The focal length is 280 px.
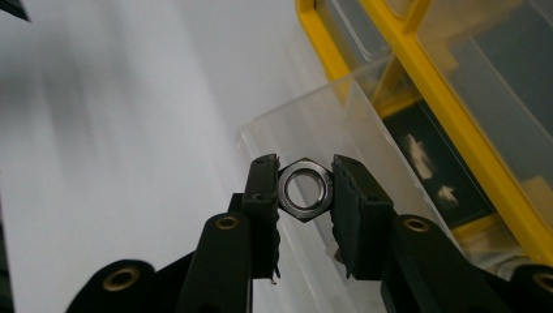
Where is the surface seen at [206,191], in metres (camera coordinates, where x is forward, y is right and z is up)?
(0.265, -0.065, -0.033)

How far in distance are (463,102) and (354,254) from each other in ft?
0.35

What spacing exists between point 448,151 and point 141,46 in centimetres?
33.4

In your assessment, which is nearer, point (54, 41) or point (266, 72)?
point (266, 72)

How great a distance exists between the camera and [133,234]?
0.26 metres

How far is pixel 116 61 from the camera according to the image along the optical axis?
0.32 meters

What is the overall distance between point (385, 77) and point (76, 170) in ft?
0.98

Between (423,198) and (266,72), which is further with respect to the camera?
(266,72)

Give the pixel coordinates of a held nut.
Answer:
(304, 189)

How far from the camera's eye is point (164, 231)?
0.26 metres

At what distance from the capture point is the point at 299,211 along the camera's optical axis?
94mm

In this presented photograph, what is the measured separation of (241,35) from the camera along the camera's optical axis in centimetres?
31.2

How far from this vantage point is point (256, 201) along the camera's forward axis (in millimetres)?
75

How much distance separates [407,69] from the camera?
15.6 cm

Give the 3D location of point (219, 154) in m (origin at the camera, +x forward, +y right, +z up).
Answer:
(0.274, -0.054, 0.002)

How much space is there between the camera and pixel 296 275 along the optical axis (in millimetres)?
235

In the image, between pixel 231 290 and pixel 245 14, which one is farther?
pixel 245 14

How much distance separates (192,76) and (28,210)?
211 millimetres
